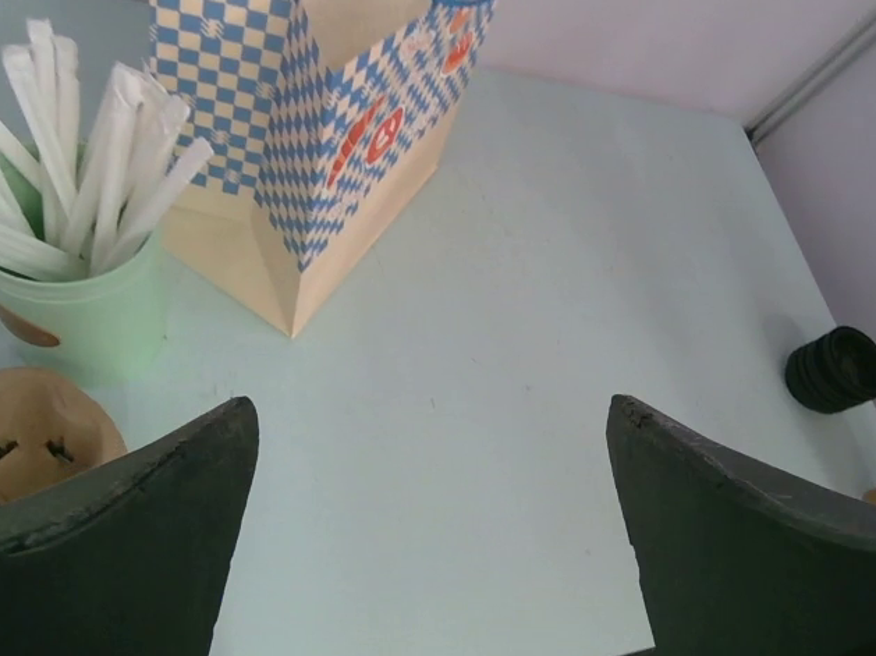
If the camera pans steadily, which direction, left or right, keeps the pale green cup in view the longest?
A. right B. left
B
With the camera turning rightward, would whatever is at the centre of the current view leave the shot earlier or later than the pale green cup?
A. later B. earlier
A
